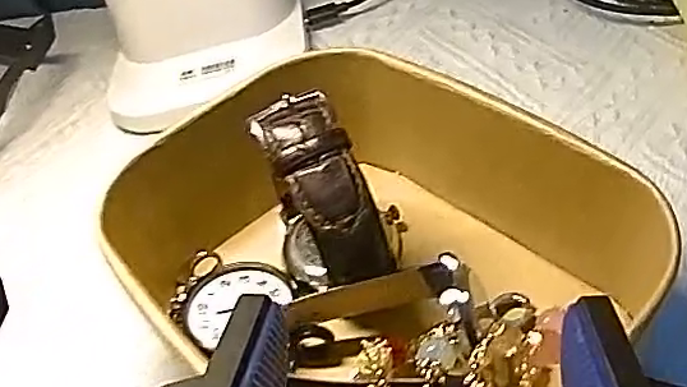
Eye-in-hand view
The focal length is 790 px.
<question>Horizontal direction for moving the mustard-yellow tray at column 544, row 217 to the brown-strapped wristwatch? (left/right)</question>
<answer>left</answer>
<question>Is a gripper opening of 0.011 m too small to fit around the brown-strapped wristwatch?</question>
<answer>Yes</answer>
